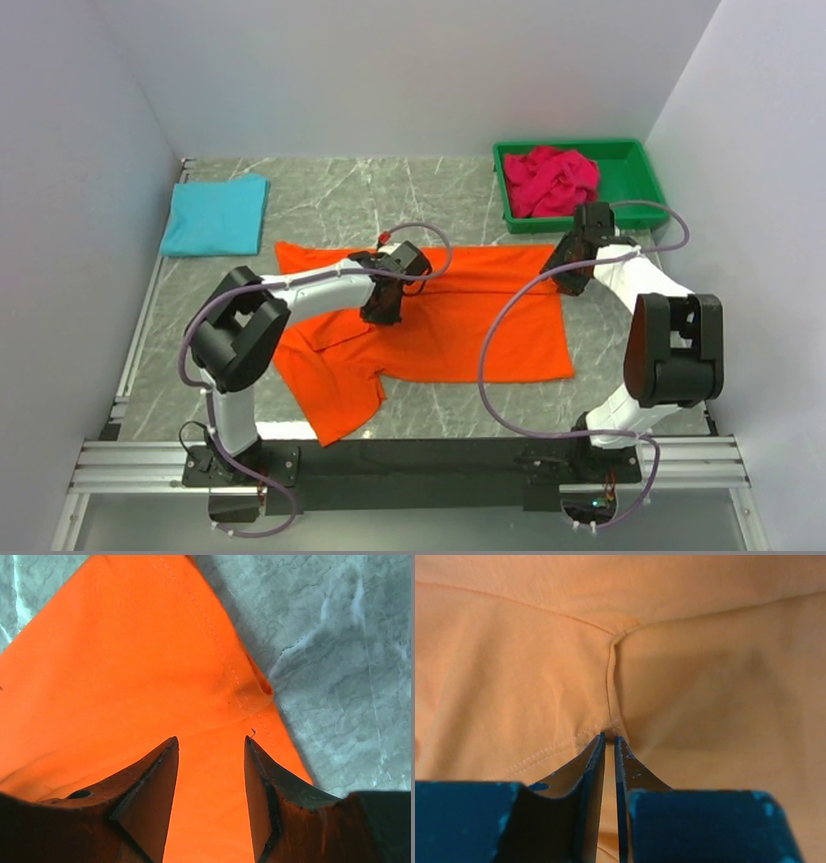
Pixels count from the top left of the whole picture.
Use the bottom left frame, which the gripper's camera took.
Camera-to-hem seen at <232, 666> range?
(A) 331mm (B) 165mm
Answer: B
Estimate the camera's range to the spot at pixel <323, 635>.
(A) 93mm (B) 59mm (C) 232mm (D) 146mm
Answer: D
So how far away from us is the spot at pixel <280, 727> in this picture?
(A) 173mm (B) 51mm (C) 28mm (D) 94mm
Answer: A
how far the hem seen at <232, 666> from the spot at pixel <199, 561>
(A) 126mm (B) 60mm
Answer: B
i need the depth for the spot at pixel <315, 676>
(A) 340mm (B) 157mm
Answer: B
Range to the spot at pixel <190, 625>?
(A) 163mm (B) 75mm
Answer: A
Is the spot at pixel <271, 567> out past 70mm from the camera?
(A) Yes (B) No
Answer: A
